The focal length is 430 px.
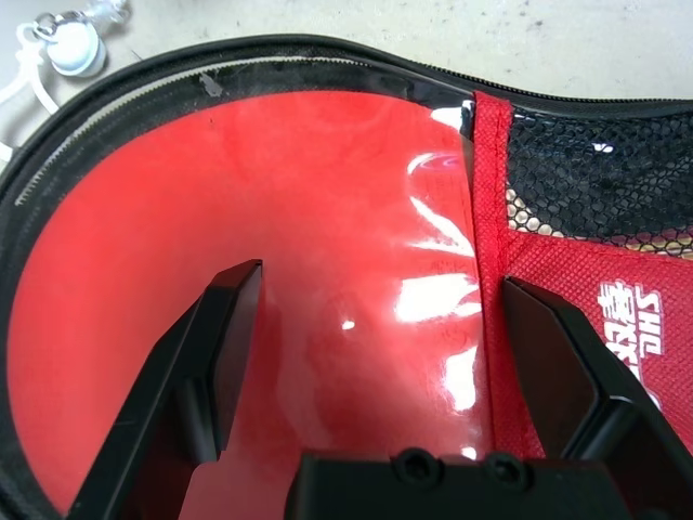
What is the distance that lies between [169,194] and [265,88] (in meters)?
0.05

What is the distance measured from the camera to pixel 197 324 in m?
0.09

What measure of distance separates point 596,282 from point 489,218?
35 mm

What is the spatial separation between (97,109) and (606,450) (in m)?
0.17

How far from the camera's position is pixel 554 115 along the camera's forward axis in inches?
5.13

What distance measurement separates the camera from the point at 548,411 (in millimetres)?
97

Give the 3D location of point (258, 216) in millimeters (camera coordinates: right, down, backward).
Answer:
(-27, -14, -132)

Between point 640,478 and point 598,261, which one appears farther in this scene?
point 598,261

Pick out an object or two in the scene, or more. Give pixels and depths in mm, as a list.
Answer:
- case [326,195]: 132 mm

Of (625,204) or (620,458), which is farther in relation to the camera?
(625,204)

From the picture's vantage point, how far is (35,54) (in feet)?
0.54

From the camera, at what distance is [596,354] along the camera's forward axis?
0.09 metres

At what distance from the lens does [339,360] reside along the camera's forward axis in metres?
0.12

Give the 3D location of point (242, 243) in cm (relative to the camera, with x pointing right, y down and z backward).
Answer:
(-3.2, -0.6, -13.0)

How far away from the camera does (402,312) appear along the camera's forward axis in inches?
4.87

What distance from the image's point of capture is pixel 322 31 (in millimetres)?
169

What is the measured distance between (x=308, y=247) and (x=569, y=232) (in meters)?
0.08
